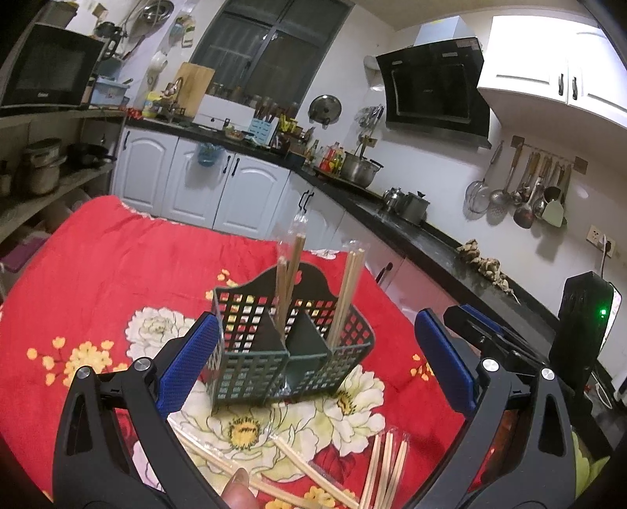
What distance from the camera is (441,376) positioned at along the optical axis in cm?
7.7

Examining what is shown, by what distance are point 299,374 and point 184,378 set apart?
7.77 inches

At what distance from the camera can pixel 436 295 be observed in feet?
1.79

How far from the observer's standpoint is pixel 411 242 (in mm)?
643

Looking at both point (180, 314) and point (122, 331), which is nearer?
point (122, 331)

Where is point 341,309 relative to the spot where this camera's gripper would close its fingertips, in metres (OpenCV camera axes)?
(0.036, 0.041, 0.169)

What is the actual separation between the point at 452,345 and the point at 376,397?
295mm

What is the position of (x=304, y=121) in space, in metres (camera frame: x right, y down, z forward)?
(-0.077, -1.179, 2.008)

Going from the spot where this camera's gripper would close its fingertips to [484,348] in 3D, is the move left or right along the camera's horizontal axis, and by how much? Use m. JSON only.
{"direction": "right", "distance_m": 0.122}

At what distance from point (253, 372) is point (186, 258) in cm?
31.0

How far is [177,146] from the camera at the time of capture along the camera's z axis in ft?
4.23

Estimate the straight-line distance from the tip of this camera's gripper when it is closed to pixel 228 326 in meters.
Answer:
0.16

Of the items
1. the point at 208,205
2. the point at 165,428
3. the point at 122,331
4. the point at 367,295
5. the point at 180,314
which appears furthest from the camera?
the point at 208,205

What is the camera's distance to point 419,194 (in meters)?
1.20

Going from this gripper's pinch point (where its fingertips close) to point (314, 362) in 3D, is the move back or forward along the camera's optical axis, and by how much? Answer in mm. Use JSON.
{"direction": "forward", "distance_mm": 106}

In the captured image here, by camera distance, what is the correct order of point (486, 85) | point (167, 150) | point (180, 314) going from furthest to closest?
1. point (167, 150)
2. point (486, 85)
3. point (180, 314)

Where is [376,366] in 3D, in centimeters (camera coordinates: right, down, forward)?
(10.9, 20.0, 36.8)

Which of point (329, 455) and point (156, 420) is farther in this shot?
point (329, 455)

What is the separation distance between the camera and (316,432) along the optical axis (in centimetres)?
22.4

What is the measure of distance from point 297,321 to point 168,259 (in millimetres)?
284

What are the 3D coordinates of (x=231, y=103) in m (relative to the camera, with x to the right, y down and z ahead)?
(-0.706, -1.254, 1.724)

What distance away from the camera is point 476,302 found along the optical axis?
42.1 cm

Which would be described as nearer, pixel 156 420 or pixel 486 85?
pixel 156 420

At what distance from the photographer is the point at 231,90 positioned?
5.579 feet

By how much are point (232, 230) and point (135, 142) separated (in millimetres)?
985

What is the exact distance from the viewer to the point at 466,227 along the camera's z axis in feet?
3.34

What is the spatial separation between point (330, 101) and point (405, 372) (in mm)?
2224
